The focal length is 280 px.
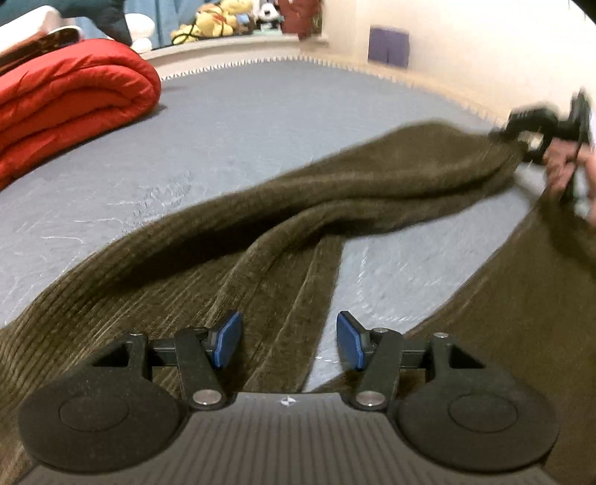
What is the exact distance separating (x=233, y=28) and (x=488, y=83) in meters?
1.264

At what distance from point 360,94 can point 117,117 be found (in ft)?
2.085

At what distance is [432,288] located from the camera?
0.211 meters

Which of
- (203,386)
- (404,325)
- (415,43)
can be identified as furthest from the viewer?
(415,43)

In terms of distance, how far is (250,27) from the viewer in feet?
3.670

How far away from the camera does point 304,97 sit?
2.051ft

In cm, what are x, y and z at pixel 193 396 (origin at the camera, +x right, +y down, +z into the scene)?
(-2.4, 3.6, 6.0)

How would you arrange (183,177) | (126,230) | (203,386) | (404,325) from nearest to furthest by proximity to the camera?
(203,386), (404,325), (126,230), (183,177)

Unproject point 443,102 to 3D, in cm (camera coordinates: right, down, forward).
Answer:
(51.5, -50.1, 72.3)

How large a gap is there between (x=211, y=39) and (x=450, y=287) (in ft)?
4.839

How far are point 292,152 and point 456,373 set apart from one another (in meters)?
0.374

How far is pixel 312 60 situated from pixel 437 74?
0.638 m

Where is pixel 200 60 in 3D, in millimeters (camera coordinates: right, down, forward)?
(-400, -861, 983)

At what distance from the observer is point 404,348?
9.4 centimetres

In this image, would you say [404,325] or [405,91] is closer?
[404,325]

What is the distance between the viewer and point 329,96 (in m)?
0.630

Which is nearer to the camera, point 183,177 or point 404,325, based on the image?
point 404,325

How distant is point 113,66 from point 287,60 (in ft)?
3.219

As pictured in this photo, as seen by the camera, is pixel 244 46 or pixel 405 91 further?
pixel 244 46

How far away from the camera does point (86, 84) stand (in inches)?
15.45

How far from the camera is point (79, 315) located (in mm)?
149

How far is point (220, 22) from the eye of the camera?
1.009m

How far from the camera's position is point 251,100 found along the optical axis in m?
0.609
